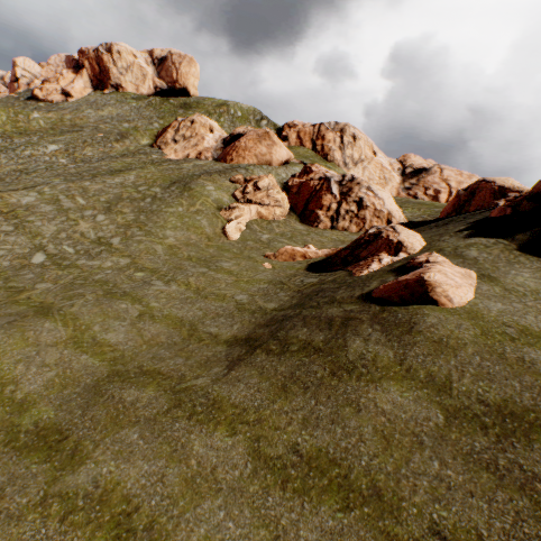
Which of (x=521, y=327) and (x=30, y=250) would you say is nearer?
(x=521, y=327)

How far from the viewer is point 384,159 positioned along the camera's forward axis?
218ft

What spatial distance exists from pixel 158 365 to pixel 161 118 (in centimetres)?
6449

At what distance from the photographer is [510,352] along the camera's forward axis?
10289 mm

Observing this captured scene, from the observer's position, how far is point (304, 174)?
3995cm

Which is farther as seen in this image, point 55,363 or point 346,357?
point 55,363

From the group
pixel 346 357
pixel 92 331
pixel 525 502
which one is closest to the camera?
pixel 525 502

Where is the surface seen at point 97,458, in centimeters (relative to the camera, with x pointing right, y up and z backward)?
(-406, -438, -824)

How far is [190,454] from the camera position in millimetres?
8390

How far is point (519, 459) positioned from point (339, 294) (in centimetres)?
837

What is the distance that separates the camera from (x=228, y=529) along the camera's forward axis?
6.93 metres

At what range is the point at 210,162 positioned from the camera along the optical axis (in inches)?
1772

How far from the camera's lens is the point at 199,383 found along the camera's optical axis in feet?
35.2

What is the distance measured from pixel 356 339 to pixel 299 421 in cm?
352

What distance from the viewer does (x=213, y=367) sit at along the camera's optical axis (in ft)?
37.7

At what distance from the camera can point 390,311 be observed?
12402 millimetres

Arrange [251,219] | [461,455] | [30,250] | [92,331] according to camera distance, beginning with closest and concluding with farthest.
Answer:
[461,455] → [92,331] → [30,250] → [251,219]

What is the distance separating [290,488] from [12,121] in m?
65.7

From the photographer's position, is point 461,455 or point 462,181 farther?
point 462,181

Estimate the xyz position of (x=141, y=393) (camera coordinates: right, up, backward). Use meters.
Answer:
(-3.79, -3.60, -10.40)

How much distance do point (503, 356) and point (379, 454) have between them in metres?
4.78

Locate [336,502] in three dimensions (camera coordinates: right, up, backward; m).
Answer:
(1.31, -4.66, -7.33)

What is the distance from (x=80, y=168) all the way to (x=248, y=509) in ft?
138
